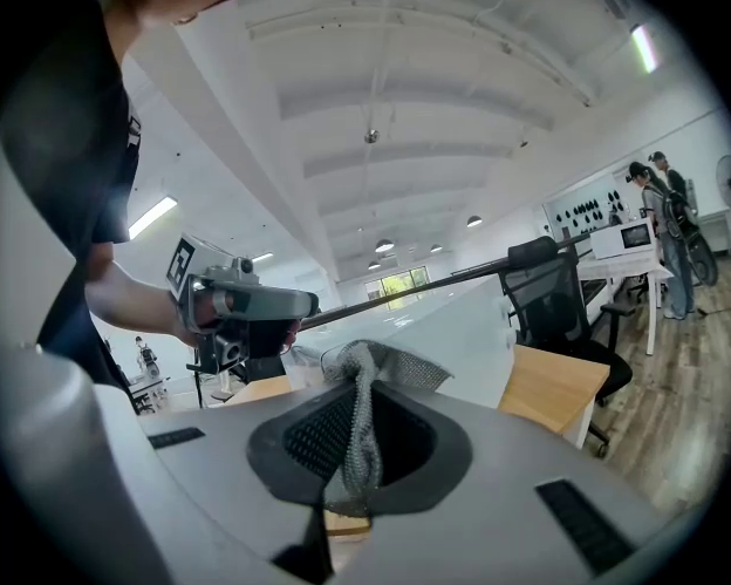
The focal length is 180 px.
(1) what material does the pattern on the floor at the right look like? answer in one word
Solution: wood
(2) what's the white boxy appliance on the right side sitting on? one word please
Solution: table
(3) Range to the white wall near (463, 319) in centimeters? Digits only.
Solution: 22
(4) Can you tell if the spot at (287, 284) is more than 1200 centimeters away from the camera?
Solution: no
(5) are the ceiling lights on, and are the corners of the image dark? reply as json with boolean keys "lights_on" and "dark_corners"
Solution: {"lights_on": true, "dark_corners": true}
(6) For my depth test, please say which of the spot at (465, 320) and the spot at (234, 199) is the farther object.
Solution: spot at (234, 199)
